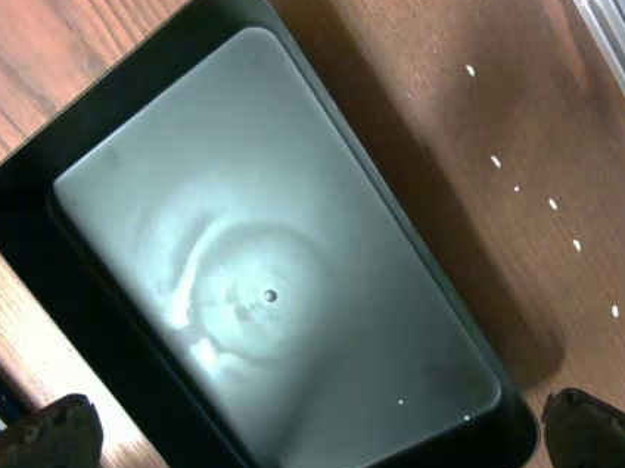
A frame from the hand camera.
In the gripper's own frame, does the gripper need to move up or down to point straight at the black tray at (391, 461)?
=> down
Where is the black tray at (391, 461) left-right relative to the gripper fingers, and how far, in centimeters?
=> right by 4.5 cm
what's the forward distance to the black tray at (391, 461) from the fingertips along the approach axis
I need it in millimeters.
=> around 132 mm
